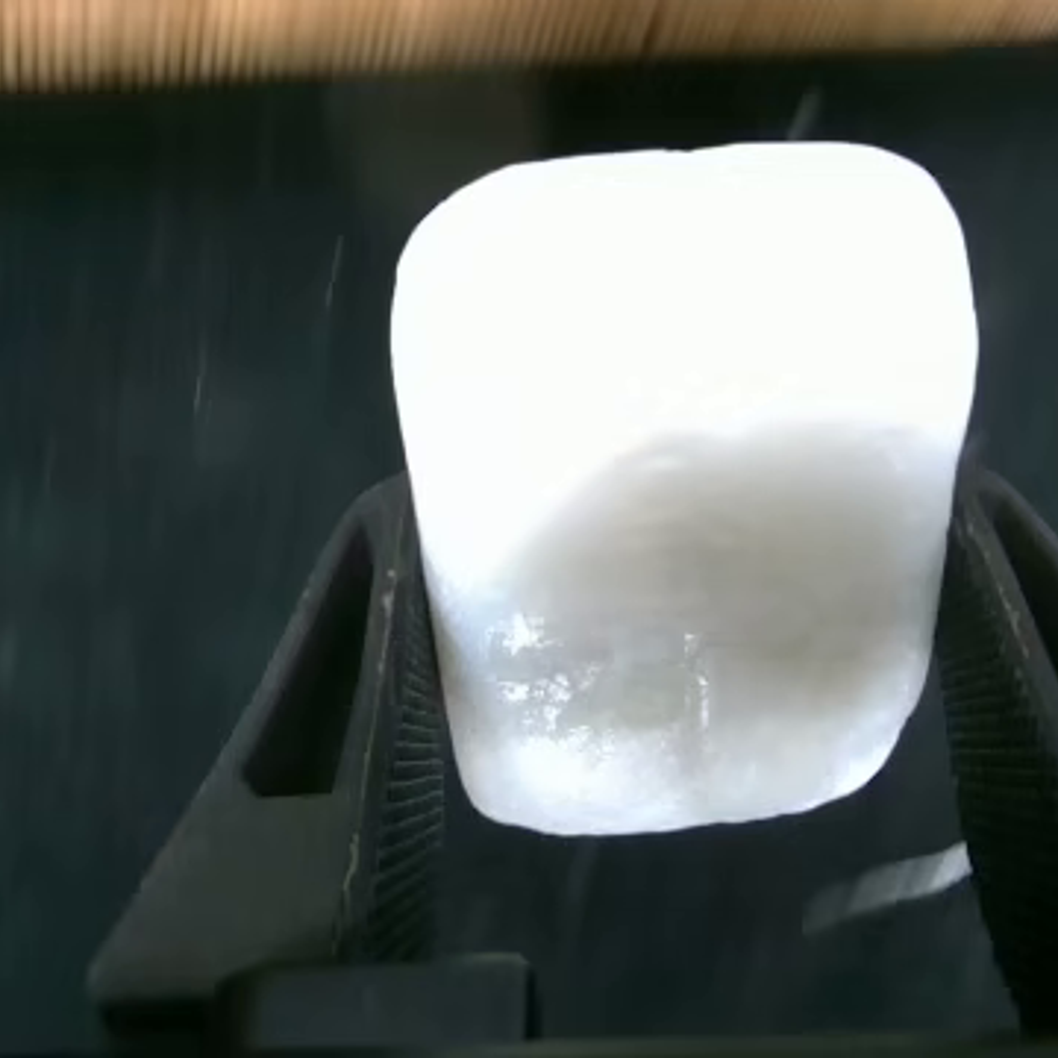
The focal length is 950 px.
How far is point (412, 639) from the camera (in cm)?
10.0
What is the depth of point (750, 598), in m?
0.099
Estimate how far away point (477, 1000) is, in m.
0.060
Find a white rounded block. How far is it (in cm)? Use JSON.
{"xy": [683, 318], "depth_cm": 8.8}
